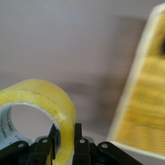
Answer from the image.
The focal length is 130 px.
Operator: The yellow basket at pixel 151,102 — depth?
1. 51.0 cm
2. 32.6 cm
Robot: 2
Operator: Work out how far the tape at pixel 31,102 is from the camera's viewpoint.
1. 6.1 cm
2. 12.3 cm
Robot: 2
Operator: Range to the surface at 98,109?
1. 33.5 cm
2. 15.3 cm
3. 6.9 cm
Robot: 1
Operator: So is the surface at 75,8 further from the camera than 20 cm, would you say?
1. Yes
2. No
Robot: 1
